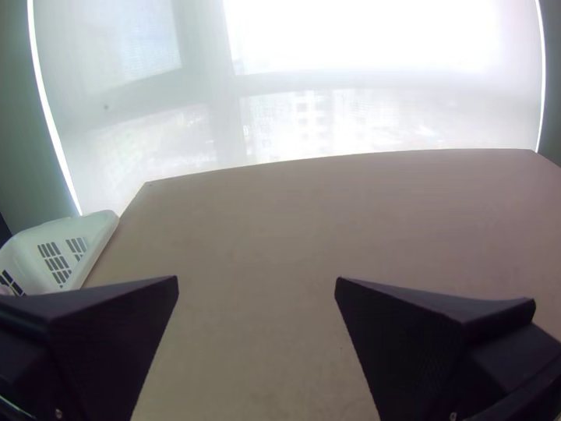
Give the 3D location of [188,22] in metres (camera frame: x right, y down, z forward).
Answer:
(-0.218, -0.479, 0.528)

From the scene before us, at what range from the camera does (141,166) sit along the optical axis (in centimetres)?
69.4

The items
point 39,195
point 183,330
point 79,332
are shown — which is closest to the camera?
point 79,332

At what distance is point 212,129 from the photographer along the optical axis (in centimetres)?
67.4

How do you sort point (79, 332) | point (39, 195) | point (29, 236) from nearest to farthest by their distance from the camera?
point (79, 332) < point (29, 236) < point (39, 195)

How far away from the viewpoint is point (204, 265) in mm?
309

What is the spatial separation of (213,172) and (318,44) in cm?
42.6

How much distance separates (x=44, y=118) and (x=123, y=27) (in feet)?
1.27

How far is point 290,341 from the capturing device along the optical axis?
213mm

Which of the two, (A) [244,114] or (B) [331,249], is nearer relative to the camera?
(B) [331,249]

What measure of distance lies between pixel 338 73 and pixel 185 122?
42.8 cm

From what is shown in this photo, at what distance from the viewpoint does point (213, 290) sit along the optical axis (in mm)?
274

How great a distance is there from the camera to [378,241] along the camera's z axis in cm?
32.0

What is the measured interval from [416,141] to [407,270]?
24.31 inches

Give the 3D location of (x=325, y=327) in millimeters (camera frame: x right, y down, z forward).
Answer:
(42, 105, 223)

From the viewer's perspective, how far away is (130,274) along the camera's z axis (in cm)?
29.9

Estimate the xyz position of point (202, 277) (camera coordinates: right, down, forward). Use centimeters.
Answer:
(-8.9, 7.6, 29.2)

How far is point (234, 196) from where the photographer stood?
0.46m

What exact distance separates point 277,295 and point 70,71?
31.78 inches

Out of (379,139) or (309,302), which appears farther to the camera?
(379,139)

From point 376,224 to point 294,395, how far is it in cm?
25.0

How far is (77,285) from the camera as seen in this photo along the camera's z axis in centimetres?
26.5

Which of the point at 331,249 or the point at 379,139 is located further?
the point at 379,139
